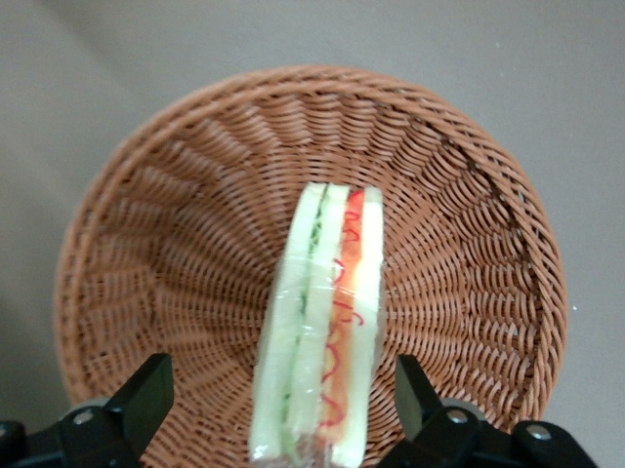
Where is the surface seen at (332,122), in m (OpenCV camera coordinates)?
(0.010, -0.068, 0.220)

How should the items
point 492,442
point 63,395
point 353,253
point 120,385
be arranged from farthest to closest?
1. point 63,395
2. point 120,385
3. point 353,253
4. point 492,442

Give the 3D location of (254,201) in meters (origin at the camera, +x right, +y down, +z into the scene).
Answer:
(-0.039, -0.024, 0.246)

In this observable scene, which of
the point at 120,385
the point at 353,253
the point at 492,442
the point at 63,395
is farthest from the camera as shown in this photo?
the point at 63,395

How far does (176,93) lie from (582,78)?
271 millimetres

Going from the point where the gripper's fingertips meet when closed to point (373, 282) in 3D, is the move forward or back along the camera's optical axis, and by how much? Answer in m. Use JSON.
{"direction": "forward", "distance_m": 0.025}

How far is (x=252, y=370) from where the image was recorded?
25.8 centimetres

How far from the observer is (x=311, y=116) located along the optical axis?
21.7cm

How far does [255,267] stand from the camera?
0.823 feet

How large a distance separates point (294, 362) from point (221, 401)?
5.23 inches

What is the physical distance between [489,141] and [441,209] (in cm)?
5.5

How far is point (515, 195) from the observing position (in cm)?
20.4

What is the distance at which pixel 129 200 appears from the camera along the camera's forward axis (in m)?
0.215

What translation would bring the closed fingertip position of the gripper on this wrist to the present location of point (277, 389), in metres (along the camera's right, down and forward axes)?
(-0.003, 0.009, -0.009)

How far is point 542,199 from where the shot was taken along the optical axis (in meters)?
0.263

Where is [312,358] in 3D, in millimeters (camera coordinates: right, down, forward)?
(-1, 51, 161)

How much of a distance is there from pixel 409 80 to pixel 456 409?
211 millimetres

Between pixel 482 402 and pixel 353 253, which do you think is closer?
pixel 353 253

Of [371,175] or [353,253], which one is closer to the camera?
[353,253]

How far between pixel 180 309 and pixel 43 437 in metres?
0.153

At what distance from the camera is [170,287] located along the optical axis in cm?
25.3

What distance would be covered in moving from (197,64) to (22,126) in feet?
0.400

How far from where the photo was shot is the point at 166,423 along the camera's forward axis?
0.252 m

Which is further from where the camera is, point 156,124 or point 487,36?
point 487,36

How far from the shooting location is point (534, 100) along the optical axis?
0.254 metres

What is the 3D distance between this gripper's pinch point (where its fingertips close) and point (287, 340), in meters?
0.008

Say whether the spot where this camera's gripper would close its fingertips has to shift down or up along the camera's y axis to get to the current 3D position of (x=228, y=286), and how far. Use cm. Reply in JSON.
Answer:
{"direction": "up", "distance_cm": 2.1}
